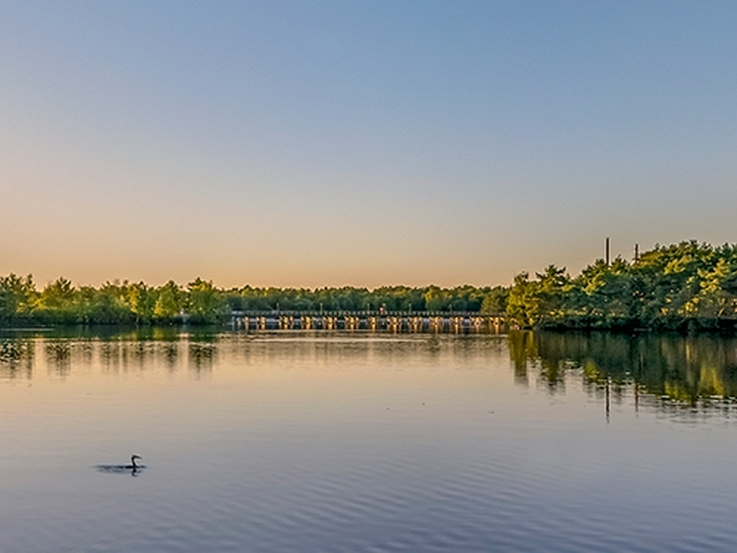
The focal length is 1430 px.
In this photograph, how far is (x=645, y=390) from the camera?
37.7 m

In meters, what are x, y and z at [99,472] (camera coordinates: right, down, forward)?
(-3.64, 2.64, 18.85)

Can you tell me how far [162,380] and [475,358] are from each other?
20016 mm

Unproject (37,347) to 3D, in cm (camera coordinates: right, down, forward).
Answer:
(-1616, 347, 6785)

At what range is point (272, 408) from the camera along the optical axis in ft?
102

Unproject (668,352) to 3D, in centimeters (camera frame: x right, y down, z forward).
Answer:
(1261, 328, 6481)

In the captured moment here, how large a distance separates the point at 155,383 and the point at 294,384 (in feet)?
12.8

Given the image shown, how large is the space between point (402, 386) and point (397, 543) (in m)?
24.9

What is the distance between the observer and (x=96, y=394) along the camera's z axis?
113 ft

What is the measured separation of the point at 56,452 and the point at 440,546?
29.3ft

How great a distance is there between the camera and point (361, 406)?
31532mm

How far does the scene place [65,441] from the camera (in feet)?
75.1

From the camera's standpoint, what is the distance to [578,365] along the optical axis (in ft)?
168

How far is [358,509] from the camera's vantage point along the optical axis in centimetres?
1639

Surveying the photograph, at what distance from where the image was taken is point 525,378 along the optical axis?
4332 cm

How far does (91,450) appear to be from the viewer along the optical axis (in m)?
21.7
